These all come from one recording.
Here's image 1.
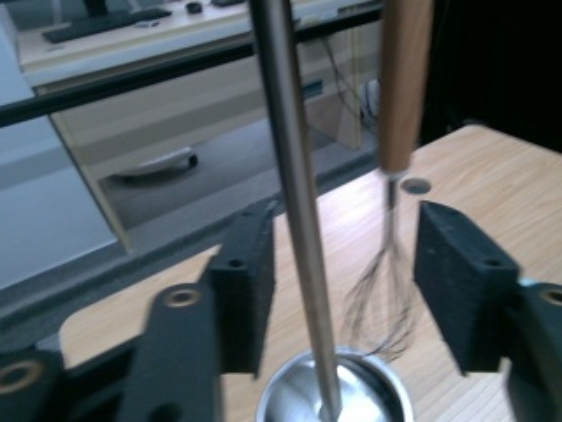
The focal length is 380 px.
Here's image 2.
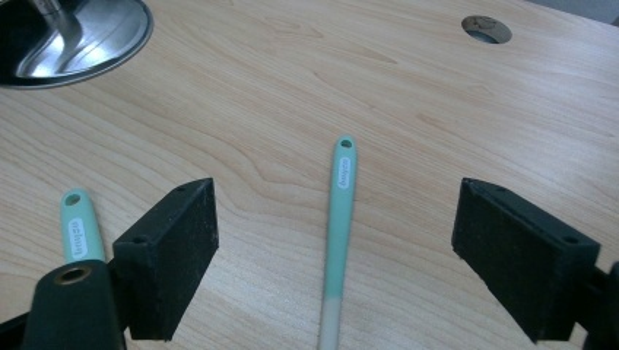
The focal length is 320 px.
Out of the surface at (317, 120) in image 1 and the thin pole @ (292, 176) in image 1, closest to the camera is the thin pole @ (292, 176) in image 1.
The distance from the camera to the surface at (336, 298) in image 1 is 46.5 cm.
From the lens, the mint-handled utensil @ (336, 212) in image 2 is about 18.5 cm away.
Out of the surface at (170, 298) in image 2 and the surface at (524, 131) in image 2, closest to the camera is the surface at (170, 298) in image 2.
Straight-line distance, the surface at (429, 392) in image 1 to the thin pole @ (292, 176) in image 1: 28.9 cm.
